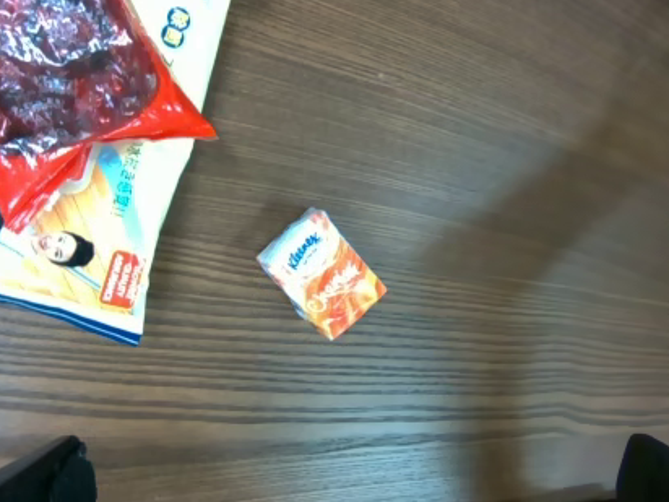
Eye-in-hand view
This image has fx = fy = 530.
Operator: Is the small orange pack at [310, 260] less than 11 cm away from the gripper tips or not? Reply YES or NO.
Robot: NO.
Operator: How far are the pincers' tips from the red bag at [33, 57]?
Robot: Approximately 8.8 in.
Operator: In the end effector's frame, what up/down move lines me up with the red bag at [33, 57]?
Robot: Up 2.3 in.
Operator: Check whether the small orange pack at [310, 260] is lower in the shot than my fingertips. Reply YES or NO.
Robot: NO.
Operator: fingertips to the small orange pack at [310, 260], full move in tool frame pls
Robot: Left 1.0 in, then down 2.4 in, then forward 9.0 in.
